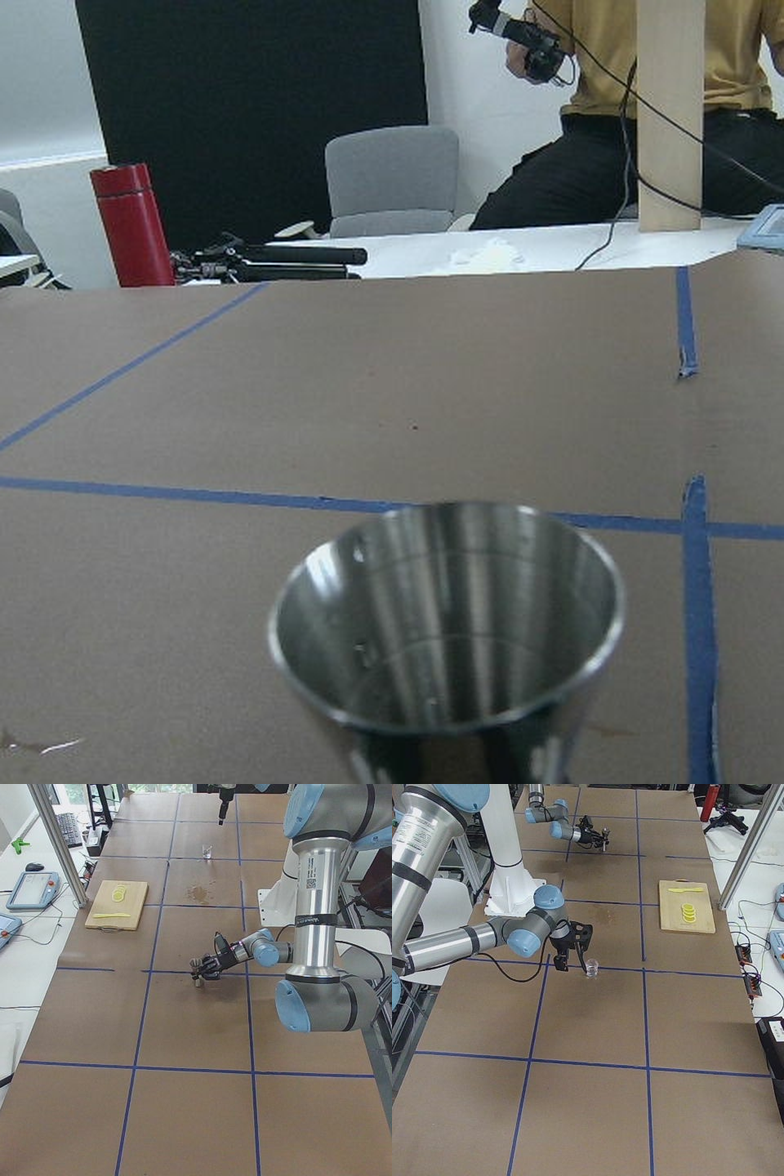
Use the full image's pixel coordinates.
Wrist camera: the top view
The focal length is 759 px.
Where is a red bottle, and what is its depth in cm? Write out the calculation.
Pixel: (128, 221)
Endpoints: (106, 234), (160, 221)
Size in the image = sqrt((160 - 106)**2 + (234 - 221)**2) = 56 px
True size ~ 6.2 cm
Depth = focal length * true size / size in the image = 759 * 6.2 / 56 = 84.0 cm
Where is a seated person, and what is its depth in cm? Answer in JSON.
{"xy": [732, 69], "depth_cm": 148.7}
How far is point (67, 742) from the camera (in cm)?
24.3
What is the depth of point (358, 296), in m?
0.693
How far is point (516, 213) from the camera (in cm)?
143.5
